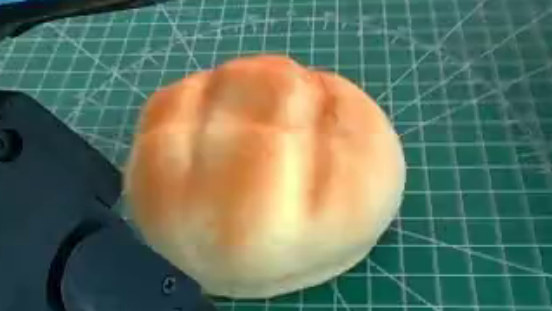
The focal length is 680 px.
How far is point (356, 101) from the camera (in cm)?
19.1
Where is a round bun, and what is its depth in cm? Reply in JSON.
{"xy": [264, 174], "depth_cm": 16.8}
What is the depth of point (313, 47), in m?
0.267
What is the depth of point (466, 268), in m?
0.194
